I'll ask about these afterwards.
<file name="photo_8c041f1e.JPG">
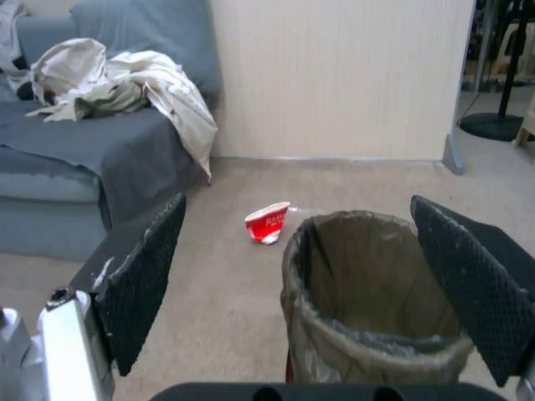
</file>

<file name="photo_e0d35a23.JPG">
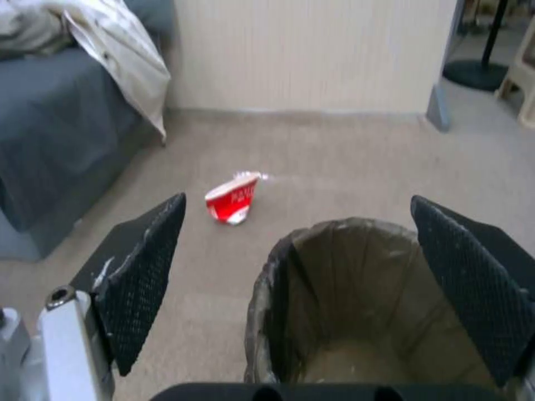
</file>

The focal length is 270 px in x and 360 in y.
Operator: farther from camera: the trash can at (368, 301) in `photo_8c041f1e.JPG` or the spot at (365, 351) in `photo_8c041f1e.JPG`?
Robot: trash can at (368, 301) in `photo_8c041f1e.JPG`
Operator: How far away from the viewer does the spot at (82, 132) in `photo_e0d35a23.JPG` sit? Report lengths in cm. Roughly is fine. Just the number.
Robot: 69
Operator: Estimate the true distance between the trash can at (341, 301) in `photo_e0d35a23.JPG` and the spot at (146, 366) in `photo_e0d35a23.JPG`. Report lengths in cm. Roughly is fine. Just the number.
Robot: 35
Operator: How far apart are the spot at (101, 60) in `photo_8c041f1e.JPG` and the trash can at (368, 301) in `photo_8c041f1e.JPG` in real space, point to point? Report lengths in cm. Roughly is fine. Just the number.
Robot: 124
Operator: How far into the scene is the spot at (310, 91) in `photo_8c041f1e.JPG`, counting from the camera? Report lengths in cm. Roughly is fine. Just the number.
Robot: 130
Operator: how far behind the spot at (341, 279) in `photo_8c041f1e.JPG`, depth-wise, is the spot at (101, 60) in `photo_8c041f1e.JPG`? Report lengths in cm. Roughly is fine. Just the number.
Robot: 64
